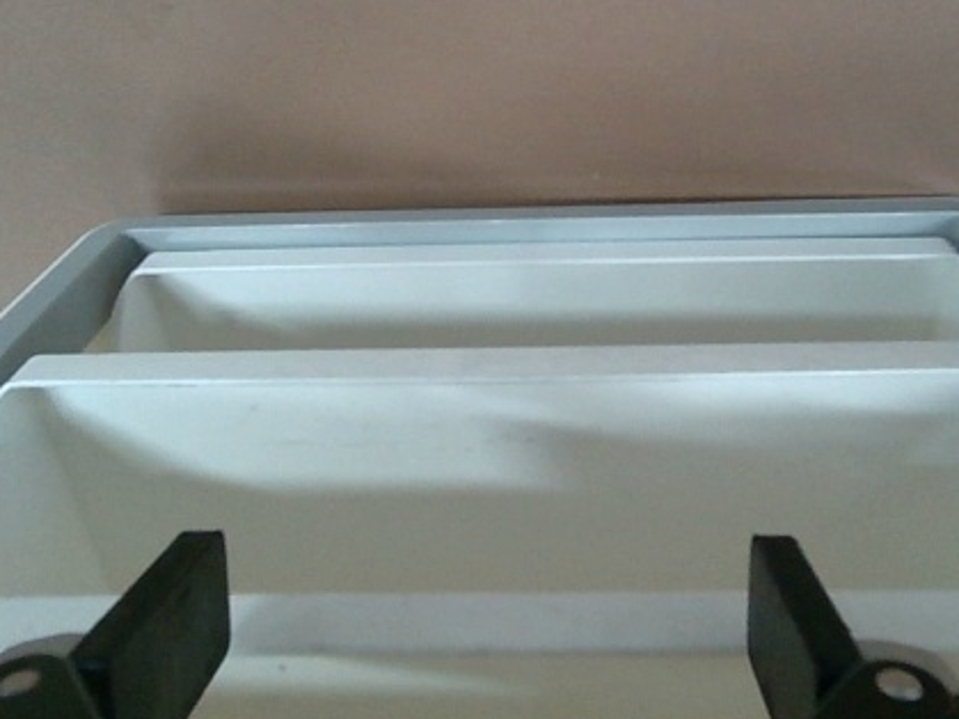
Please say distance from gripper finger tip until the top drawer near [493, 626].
1.5 cm
